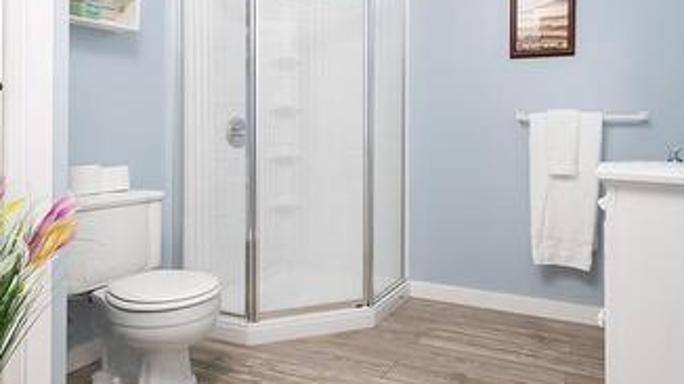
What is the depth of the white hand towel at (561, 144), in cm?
242.8
